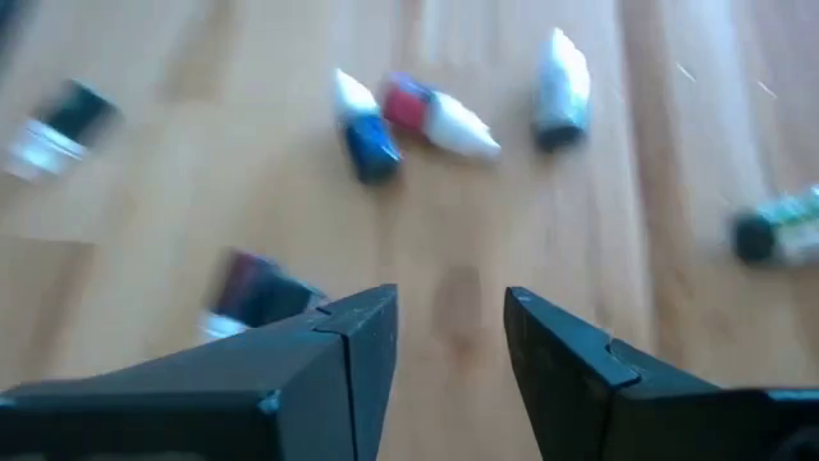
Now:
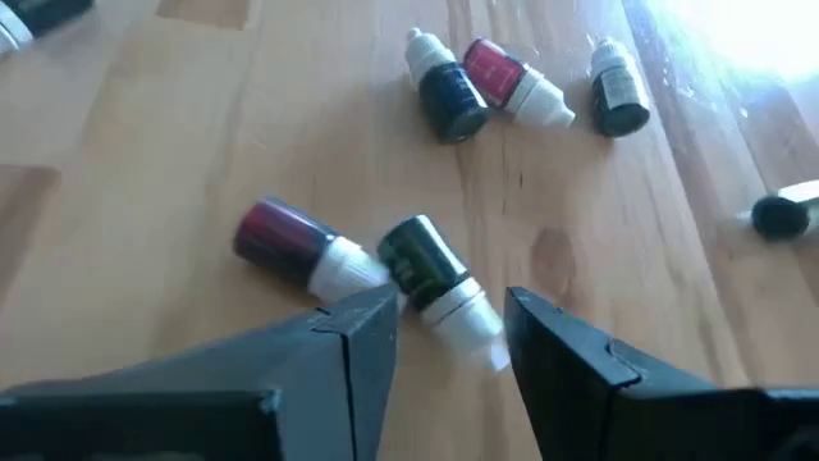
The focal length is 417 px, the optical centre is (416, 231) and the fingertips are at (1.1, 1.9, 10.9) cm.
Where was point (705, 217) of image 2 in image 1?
[662, 235]
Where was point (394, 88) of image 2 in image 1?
[333, 133]
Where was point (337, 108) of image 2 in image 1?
[281, 162]
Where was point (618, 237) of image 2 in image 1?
[540, 268]
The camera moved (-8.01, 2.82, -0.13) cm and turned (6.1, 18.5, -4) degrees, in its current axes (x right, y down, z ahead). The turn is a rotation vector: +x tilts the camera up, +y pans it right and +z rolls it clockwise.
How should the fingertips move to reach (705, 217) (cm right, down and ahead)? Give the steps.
Same point in image 1: (662, 235)
Lens distortion: small
Without the rotation = (662, 235) rotated by (-6.1, -18.5, 4) degrees = (504, 288)
Shift in x = 504 - 705 = -201 px
Pixels from centre = 504 - 416 = 88 px
Depth = (focal length * move right - pixels from centre * move ahead) / shift = (417 * (-8.01) - 88 * (-0.13)) / (-201) = (-3340.17 - (-11.44)) / (-201) = -3328.73 / (-201) = 16.6 cm
Right of the camera ~ 11.7 cm
Down from the camera ~ -0.6 cm
Offset = (right, down, depth) - fingertips = (11.7, -0.6, 16.6) - (1.1, 1.9, 10.9) = (10.6, -2.5, 5.7) cm
Between the fingers? no
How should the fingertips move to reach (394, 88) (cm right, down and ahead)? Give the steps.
Same point in image 1: (333, 133)
Lens distortion: small
Without the rotation = (333, 133) rotated by (-6.1, -18.5, 4) degrees = (188, 159)
Shift in x = 188 - 394 = -206 px
Pixels from centre = 188 - 416 = -228 px
Depth = (focal length * move right - pixels from centre * move ahead) / shift = (417 * (-8.01) - (-228) * (-0.13)) / (-206) = (-3340.17 - 29.64) / (-206) = -3369.81 / (-206) = 16.4 cm
Right of the camera = (x - centre x) * depth / focal length = (394 - 416) * 16.4 / 417 = -0.9 cm
Down from the camera = (y - centre y) * depth / focal length = (88 - 231) * 16.4 / 417 = -5.6 cm
Offset = (right, down, depth) - fingertips = (-0.9, -5.6, 16.4) - (1.1, 1.9, 10.9) = (-2.0, -7.5, 5.5) cm
Between the fingers? no
